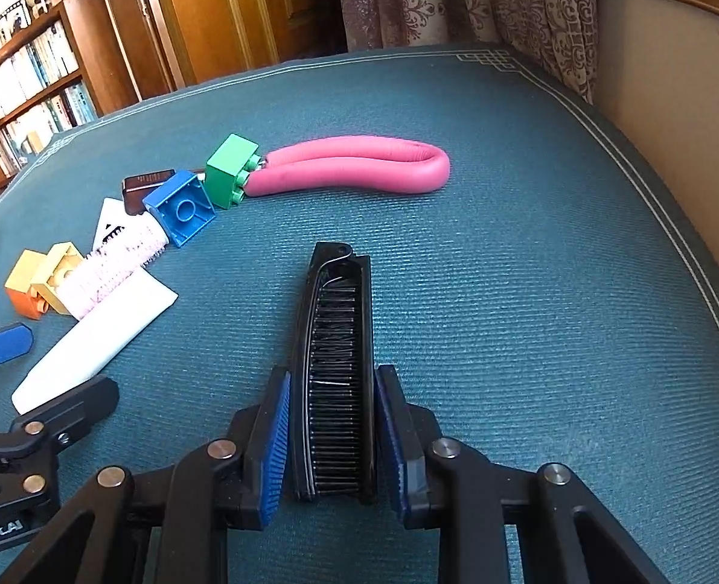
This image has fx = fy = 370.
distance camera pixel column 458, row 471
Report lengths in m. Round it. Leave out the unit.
0.07
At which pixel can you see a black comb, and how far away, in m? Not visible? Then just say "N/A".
column 335, row 364, 0.12 m
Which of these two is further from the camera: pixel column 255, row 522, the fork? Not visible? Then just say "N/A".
N/A
